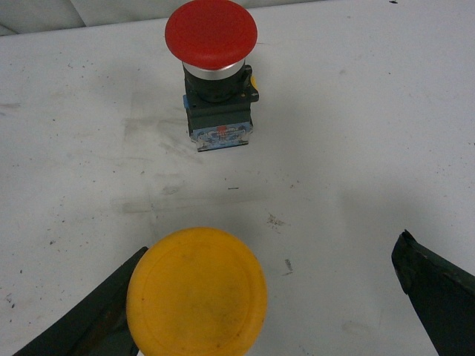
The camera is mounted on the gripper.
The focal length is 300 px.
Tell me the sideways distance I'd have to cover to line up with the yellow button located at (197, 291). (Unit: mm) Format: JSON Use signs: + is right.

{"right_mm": -18}

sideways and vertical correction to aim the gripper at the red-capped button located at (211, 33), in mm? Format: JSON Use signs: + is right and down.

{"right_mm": -19, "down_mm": -62}

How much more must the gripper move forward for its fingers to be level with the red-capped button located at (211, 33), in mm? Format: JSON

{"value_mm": 60}

